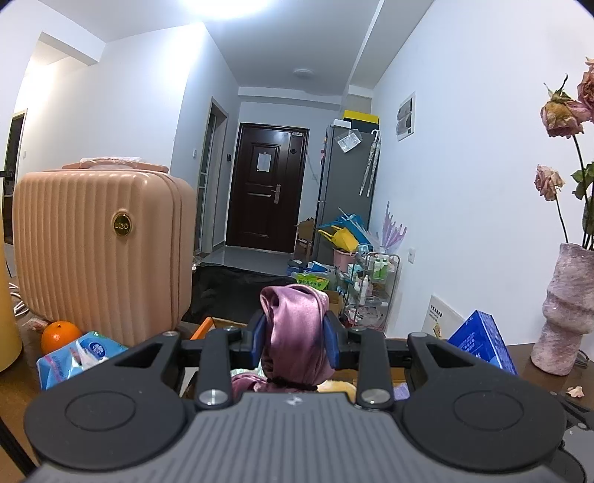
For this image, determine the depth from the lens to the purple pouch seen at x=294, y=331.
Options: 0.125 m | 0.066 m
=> 0.125 m
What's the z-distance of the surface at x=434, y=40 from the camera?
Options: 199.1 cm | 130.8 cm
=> 130.8 cm
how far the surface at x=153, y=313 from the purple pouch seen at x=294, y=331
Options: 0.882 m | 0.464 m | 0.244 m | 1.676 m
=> 0.244 m
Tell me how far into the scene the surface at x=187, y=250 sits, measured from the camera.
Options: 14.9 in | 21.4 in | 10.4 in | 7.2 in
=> 14.9 in
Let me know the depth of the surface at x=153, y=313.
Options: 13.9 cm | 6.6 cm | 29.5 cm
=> 29.5 cm
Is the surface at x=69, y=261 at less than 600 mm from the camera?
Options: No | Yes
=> Yes
